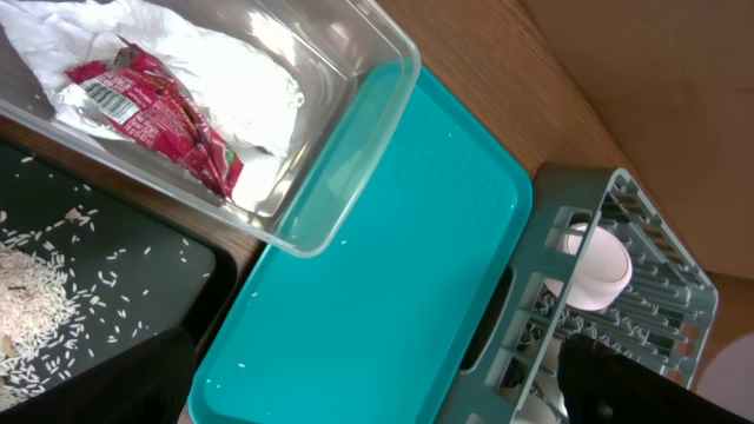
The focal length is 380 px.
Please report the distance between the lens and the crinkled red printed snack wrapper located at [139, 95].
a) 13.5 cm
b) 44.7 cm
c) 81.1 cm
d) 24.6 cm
d)

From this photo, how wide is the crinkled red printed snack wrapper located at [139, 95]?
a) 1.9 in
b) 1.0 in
a)

